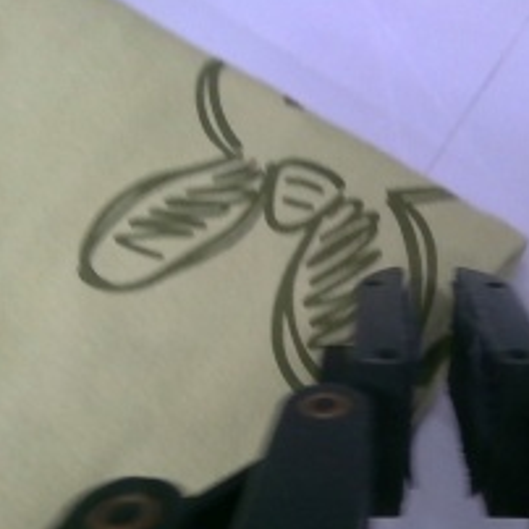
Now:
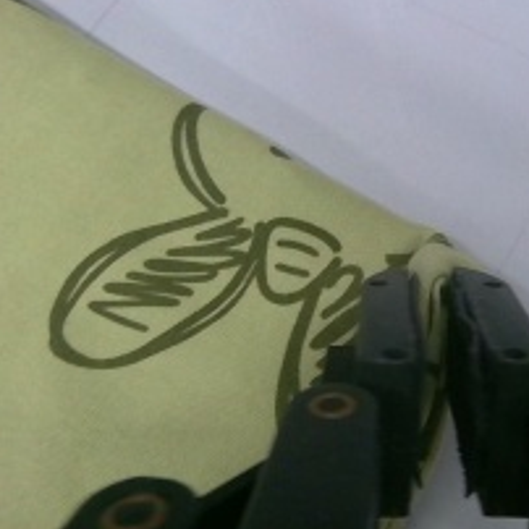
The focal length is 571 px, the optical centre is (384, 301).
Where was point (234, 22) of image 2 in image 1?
out of view
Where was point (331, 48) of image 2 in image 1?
out of view
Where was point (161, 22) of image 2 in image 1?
out of view
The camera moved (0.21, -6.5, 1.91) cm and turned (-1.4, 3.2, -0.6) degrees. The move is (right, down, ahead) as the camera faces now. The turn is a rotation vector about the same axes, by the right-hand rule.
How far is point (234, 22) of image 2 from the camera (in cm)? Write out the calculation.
Same point in image 1: out of view, so can't triangulate
Estimated depth ≈ 14.5 cm
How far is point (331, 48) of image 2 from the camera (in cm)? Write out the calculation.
Same point in image 1: out of view, so can't triangulate
Estimated depth ≈ 14.3 cm
